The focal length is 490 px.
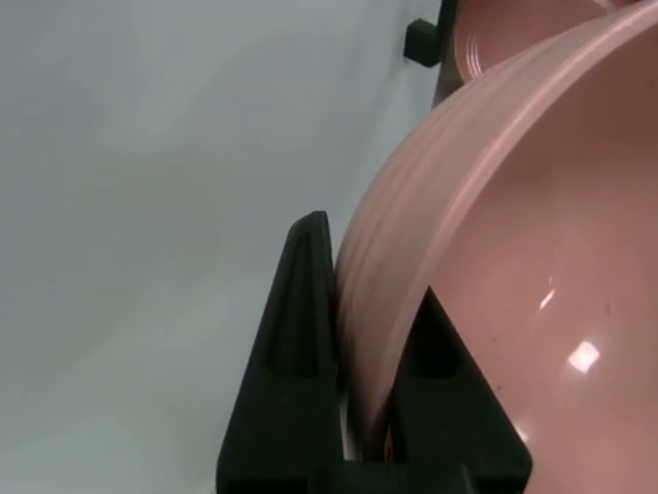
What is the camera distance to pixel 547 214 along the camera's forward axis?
0.149 meters

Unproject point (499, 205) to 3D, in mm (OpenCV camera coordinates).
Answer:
(48, -12, 142)

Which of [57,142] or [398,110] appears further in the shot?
[398,110]

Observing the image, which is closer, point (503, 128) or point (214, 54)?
point (503, 128)

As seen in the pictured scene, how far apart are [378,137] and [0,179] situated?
0.708 feet

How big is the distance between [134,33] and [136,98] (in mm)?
23

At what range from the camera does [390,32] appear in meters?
0.262

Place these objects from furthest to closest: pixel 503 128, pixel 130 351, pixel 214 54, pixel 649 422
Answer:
pixel 130 351
pixel 214 54
pixel 649 422
pixel 503 128

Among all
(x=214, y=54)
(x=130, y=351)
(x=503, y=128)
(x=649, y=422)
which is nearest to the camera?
(x=503, y=128)

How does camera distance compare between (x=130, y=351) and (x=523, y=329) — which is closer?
(x=523, y=329)

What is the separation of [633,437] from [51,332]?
22.8 centimetres

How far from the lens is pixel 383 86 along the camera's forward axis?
28.7 cm

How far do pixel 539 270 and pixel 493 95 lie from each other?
85mm

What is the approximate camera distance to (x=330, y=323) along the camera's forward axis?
0.087m

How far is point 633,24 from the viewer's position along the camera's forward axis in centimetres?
7.9

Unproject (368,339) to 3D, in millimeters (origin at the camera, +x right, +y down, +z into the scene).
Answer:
(6, 15, 80)

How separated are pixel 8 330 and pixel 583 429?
0.218m

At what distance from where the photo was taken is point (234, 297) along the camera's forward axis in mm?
308

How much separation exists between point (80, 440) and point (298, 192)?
197mm

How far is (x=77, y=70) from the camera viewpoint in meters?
0.158

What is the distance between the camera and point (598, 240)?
0.153 metres

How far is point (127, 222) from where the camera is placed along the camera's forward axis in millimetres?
210

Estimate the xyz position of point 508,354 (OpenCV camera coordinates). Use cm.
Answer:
(5.5, 3.3, 15.4)
